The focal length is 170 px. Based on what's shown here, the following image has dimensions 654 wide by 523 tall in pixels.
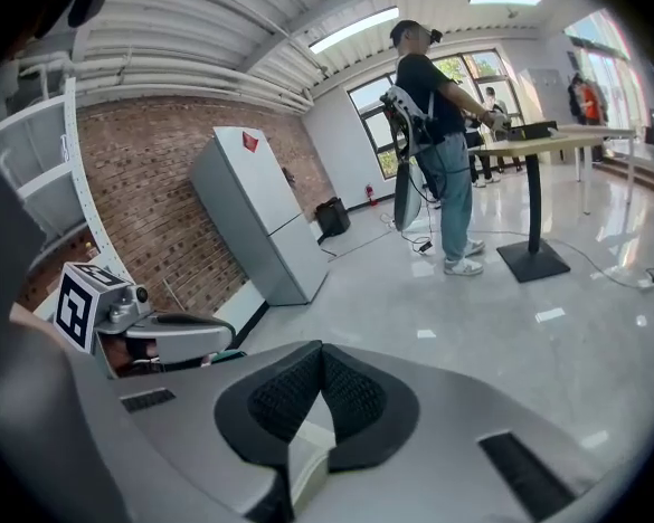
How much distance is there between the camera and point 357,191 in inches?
139.28

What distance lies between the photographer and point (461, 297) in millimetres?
793

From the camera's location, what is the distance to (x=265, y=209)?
1.117 metres

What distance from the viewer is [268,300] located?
5.212 feet

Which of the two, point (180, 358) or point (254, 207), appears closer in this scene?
point (180, 358)

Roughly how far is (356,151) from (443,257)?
300.3 cm

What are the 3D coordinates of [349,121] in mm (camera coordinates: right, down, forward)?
(459, -2842, 2817)

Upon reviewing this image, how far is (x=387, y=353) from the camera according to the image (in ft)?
2.461

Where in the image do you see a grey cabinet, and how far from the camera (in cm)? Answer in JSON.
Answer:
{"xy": [256, 216], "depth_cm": 106.5}

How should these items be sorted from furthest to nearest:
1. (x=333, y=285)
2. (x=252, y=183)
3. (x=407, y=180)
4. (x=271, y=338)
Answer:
1. (x=333, y=285)
2. (x=271, y=338)
3. (x=252, y=183)
4. (x=407, y=180)

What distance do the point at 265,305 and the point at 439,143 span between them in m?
1.809

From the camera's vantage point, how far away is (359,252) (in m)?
1.854

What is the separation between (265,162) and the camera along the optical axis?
1.160 meters

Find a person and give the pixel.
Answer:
[435, 123]

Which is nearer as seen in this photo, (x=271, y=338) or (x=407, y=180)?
(x=407, y=180)

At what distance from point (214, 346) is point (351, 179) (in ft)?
12.602

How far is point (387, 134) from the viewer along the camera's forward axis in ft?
9.540

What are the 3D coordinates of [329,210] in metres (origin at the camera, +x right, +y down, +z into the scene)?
(0.035, -0.794, 2.560)

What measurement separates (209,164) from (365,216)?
8.413 ft
